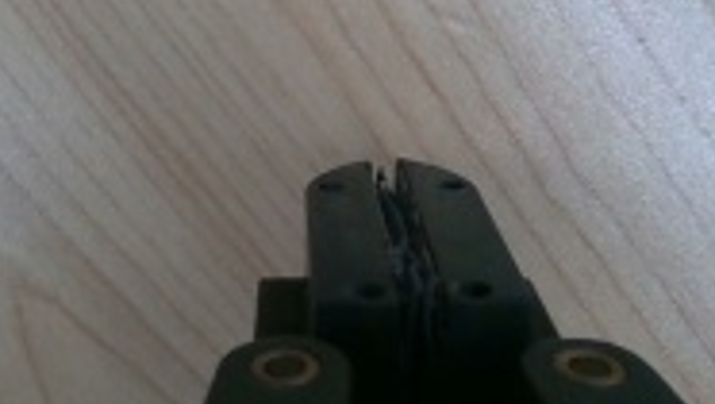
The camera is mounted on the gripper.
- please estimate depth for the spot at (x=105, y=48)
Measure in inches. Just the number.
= 4.6
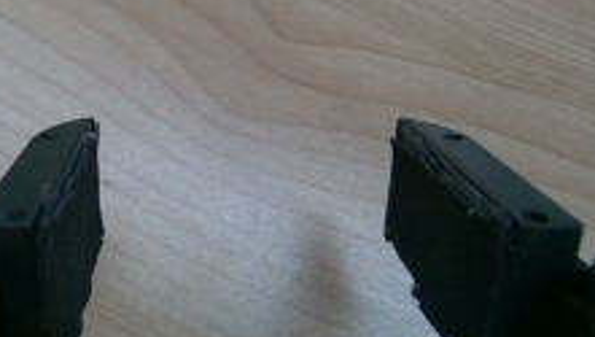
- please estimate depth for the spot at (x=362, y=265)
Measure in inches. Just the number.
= 5.3
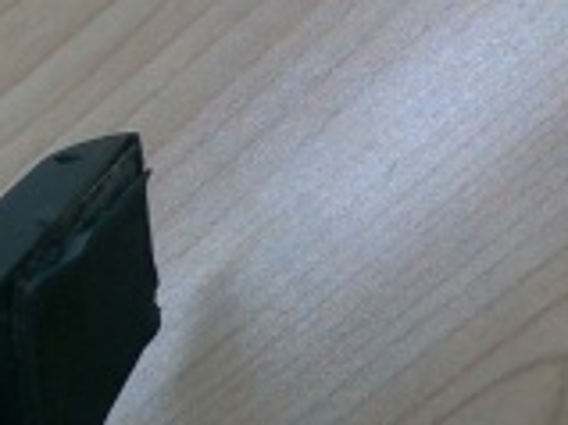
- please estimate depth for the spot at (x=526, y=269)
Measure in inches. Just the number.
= 5.0
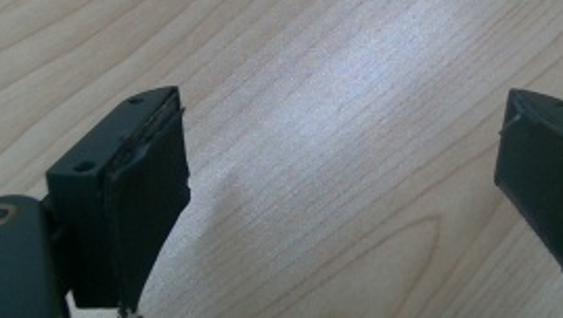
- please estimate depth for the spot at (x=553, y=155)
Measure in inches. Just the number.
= 3.3
